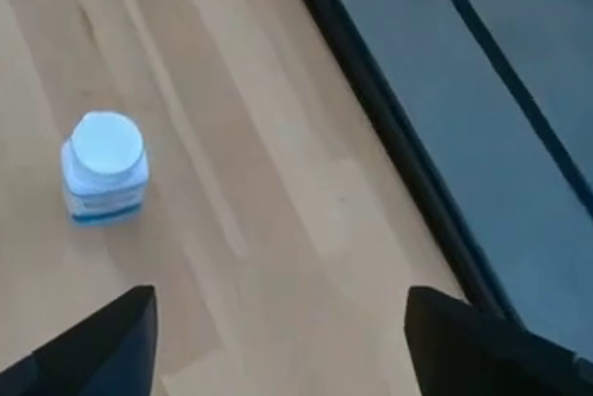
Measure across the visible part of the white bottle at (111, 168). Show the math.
Real span ≈ 4.9 cm
Endpoints: (62, 168), (147, 168)
Apparent span = 147 − 62 = 85 px
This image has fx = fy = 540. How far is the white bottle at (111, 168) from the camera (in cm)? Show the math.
Depth = focal length × real span / apparent span = 540 × 4.9 / 85 = 31.1 cm
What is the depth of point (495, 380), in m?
0.075
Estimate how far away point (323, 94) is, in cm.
45.6
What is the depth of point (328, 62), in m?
0.468
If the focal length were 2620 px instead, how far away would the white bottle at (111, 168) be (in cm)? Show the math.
Depth = focal length × real span / apparent span = 2620 × 4.9 / 85 = 151.0 cm
